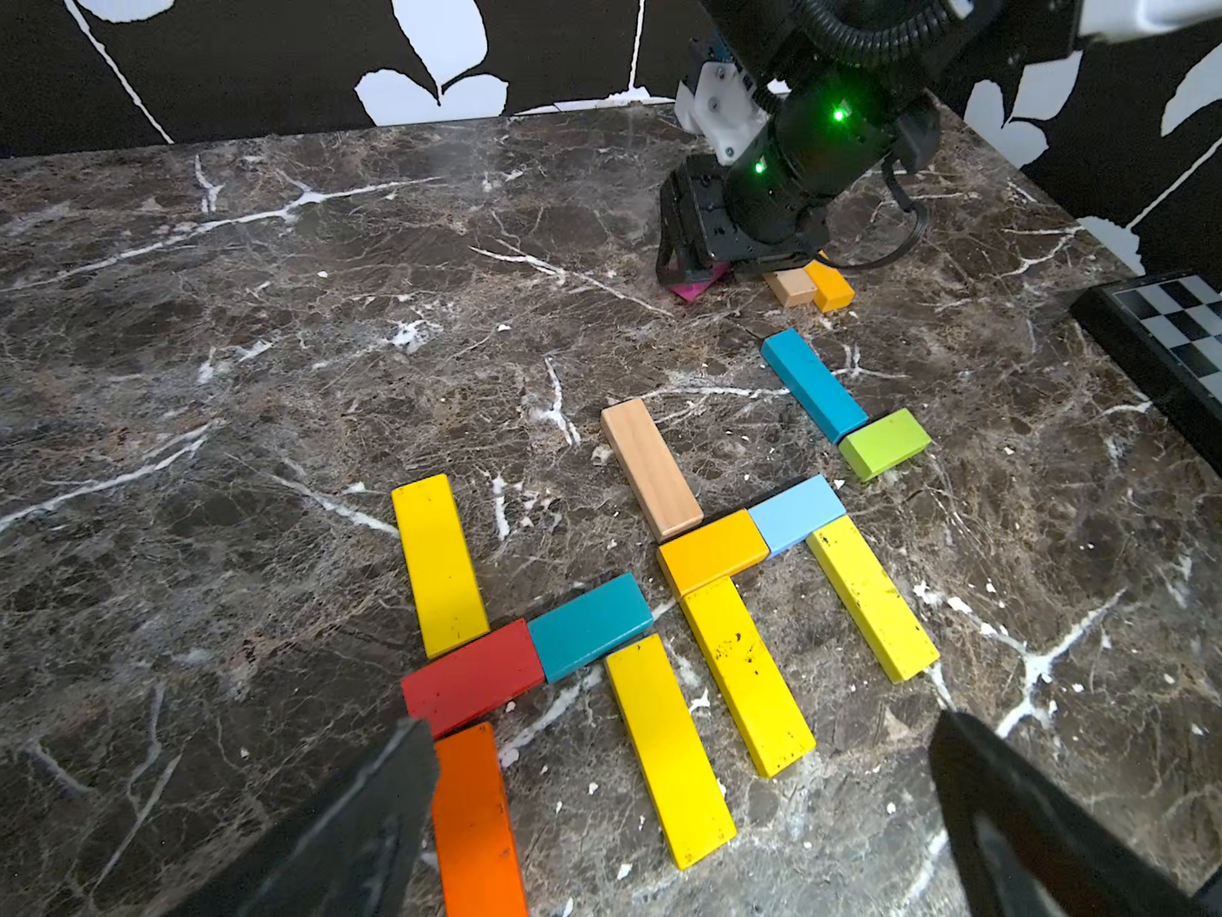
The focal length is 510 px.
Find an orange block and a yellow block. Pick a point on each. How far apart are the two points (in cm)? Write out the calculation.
Orange block: at (471, 810), depth ≈ 22.1 cm
Yellow block: at (690, 804), depth ≈ 23.4 cm
Difference in the image plane ≈ 9.5 cm
Depth difference = 23.4 - 22.1 = 1.3 cm
Total distance = √(difference in the image plane² + depth difference²) = √(9.5² + 1.3²) = 9.6 cm
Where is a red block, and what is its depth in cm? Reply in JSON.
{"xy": [486, 673], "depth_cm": 24.6}
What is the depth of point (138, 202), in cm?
37.8
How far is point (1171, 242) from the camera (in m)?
0.57
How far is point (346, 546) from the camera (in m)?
0.28
